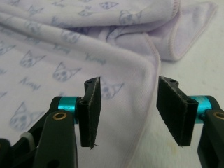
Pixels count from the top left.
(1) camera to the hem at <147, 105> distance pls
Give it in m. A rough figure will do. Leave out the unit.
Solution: 0.14
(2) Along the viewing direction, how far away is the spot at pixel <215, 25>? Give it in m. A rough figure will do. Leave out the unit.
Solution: 0.20
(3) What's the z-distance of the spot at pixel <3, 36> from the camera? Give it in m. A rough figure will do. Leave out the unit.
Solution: 0.23
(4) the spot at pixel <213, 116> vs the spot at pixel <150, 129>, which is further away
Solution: spot at pixel <150, 129>
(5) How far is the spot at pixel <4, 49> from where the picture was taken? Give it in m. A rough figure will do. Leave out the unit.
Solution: 0.21
